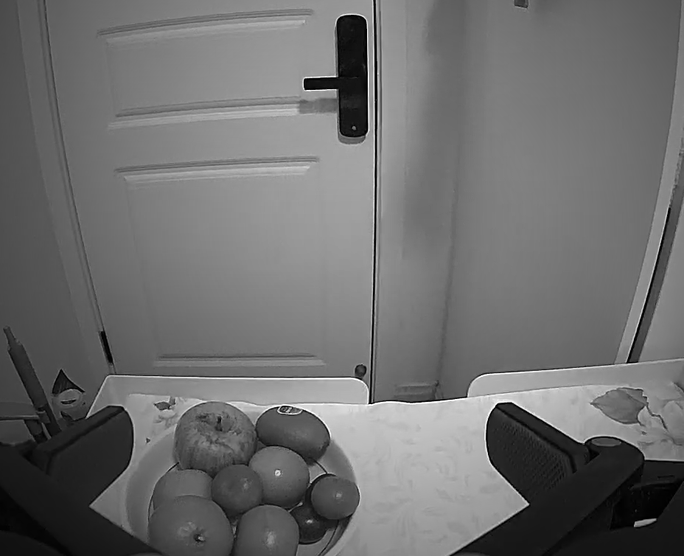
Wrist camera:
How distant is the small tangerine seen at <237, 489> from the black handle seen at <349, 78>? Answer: 97cm
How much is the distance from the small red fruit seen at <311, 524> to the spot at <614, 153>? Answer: 48cm
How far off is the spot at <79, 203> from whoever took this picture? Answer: 126cm
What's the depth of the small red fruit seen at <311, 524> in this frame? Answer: 39cm
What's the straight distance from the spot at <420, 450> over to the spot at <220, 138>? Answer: 94cm
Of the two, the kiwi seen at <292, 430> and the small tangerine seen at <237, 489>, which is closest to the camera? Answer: the small tangerine
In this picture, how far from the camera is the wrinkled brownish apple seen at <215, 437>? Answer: 43cm
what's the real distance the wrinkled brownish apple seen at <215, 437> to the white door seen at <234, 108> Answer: 92cm
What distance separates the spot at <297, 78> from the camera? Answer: 116cm
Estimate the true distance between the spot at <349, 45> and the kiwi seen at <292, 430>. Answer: 92cm
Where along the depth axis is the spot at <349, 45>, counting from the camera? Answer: 111cm
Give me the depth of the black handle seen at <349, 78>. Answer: 115cm
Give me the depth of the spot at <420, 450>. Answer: 50cm
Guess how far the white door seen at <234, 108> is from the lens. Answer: 118cm
